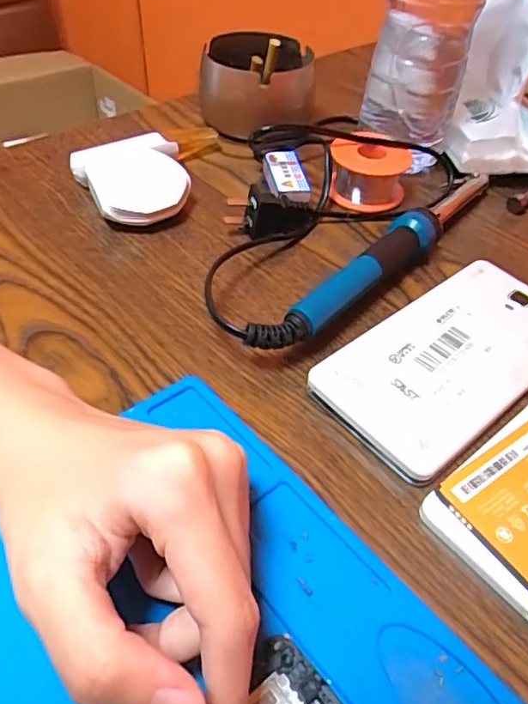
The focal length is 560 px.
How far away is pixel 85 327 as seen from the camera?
0.924ft

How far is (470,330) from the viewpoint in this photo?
0.276 metres

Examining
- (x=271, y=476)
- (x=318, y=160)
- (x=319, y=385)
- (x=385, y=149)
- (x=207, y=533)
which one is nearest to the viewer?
(x=207, y=533)

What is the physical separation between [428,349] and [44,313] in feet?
0.635

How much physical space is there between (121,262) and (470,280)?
195 millimetres

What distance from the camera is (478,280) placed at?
0.999 feet

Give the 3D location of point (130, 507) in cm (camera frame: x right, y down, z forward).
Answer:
(-3.5, 4.0, 14.4)

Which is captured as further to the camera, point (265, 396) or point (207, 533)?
point (265, 396)

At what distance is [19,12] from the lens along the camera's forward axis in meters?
1.011

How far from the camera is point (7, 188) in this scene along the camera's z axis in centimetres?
36.6

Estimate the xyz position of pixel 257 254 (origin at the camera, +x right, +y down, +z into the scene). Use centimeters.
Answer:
(-0.4, -5.7, 32.7)

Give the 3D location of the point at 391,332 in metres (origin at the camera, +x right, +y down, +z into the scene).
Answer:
(0.063, -0.009, 0.271)

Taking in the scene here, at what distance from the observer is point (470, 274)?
0.307 meters

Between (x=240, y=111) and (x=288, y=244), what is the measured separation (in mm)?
161

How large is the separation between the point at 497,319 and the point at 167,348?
0.555ft

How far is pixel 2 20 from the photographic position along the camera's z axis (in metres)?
1.004

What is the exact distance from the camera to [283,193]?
34.4 centimetres

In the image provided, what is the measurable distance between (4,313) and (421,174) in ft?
0.960

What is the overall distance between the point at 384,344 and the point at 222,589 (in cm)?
15.6

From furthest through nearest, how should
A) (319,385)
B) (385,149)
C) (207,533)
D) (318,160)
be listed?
(318,160), (385,149), (319,385), (207,533)

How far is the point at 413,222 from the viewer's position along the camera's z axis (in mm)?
318

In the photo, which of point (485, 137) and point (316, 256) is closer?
point (316, 256)

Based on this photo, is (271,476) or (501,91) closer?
(271,476)
